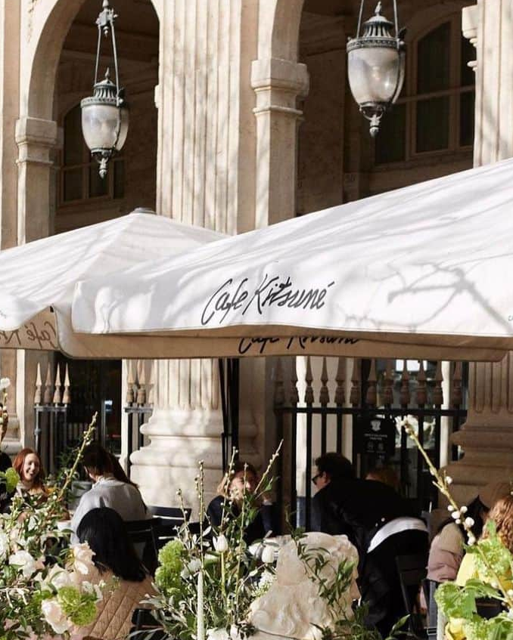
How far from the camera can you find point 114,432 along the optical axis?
2129 cm

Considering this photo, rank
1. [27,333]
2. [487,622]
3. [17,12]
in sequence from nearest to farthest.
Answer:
[487,622]
[27,333]
[17,12]

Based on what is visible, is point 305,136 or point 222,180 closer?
point 222,180

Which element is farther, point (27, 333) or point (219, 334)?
point (27, 333)

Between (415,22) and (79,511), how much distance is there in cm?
1229

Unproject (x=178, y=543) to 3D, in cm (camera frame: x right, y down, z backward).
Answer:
(-26, 75, -456)

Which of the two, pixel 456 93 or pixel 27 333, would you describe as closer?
pixel 27 333

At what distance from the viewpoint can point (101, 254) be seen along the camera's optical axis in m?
7.55

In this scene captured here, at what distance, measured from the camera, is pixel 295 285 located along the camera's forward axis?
4.84m

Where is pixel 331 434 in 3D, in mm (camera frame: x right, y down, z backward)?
(695, 1055, -12695)

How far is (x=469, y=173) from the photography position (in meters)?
5.61

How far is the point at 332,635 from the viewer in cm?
390

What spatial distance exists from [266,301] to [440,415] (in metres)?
5.40

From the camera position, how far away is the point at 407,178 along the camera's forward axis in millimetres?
18756

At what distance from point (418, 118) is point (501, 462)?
10218mm

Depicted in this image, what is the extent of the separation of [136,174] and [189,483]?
39.0 ft

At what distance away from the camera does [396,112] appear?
19.1 meters

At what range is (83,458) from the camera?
8373 millimetres

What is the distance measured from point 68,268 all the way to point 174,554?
3.15 metres

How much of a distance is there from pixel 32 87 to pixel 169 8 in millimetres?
2886

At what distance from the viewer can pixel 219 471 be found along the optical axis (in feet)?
37.9

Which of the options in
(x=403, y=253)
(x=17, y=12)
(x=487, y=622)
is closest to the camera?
(x=487, y=622)

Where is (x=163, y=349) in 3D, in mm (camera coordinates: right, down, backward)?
(-534, 169, -7866)
